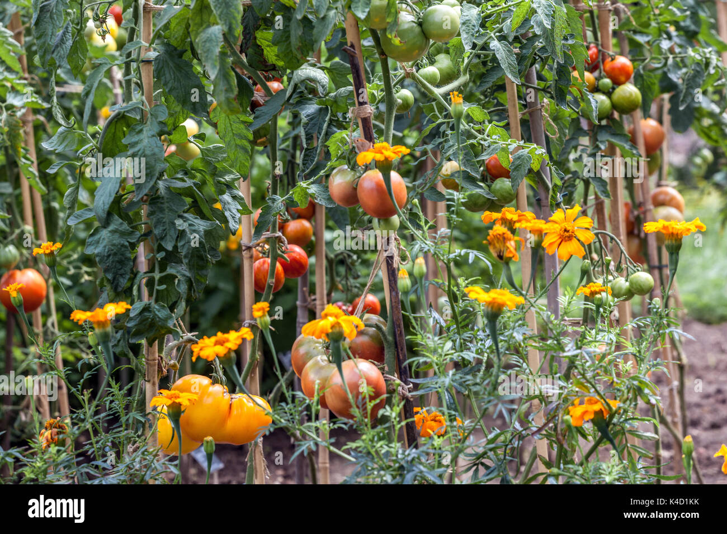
From where the camera sits, does the green tomato at column 407, row 40 lie nearer than the wooden stake at column 525, row 265? (yes/no)
Yes.

Where along the depth axis is the cluster of tomatoes at column 213, row 416, counting from the camera? Answer in m. Leave out the unit.
1.10

For this image, determine the depth of the point at column 134, row 79. Answer in m. Leave out the unit.
1.17

what is distance of the ripening tomato at column 358, row 388 to the camera
Answer in m. Leave out the unit.
1.06

Which is at less depth: the point at column 679, row 67 or the point at column 178, row 215?
point at column 178, row 215

In this picture, how far from the camera is the point at column 219, row 346? Answer in m. Leave out the unit.
0.94

How far is the green tomato at column 407, row 40 from the ripening tomato at column 358, row 388? Answer in m. Leave out the unit.
0.39

